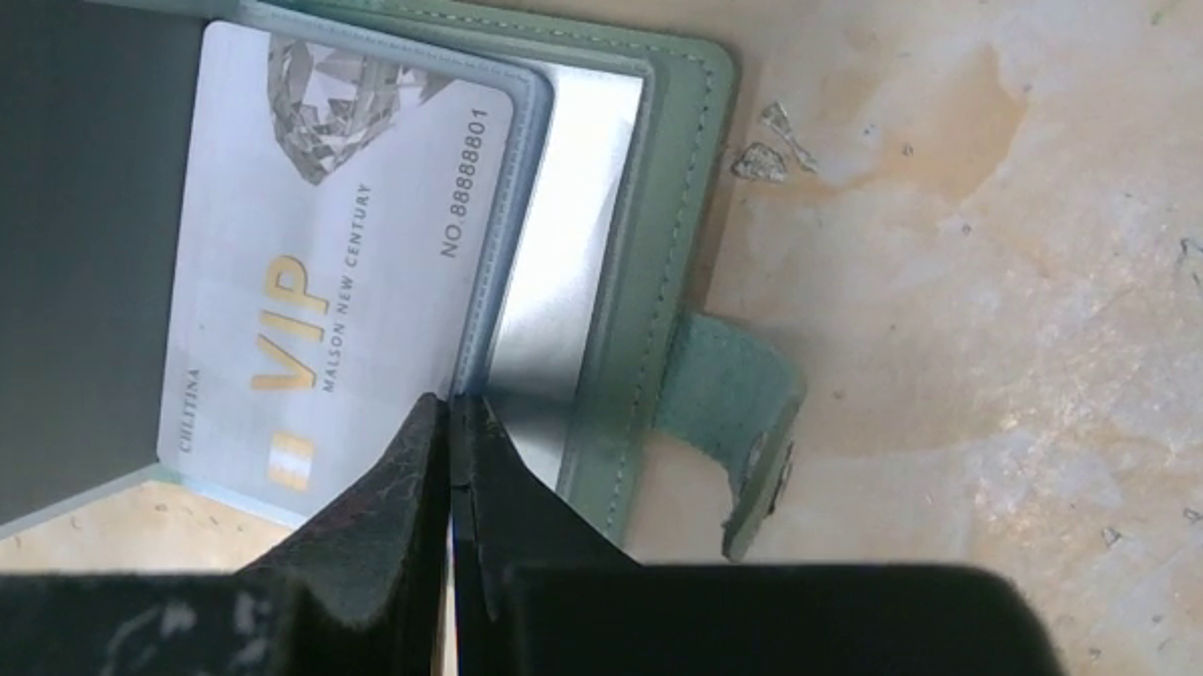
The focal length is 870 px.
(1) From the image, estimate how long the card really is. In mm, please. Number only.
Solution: 88
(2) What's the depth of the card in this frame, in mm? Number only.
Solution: 148
